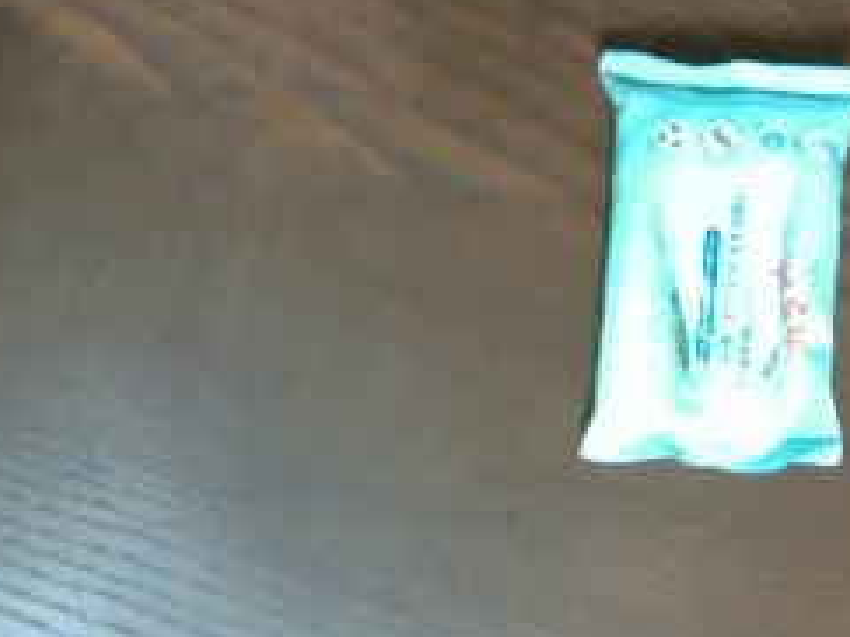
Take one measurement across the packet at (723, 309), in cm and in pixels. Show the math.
Actual span ≈ 12.7 cm
Edge pixels: (712, 465), (741, 64)
Span in the image = √((741 − 712)² + (465 − 64)²) = 402 px
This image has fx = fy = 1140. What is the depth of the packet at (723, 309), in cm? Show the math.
Depth = focal length × actual span / span in the image = 1140 × 12.7 / 402 = 36.0 cm
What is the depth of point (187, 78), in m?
0.350
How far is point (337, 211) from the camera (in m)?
0.361
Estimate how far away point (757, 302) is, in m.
0.355
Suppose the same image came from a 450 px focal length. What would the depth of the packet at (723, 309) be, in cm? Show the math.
Depth = focal length × actual span / span in the image = 450 × 12.7 / 402 = 14.2 cm
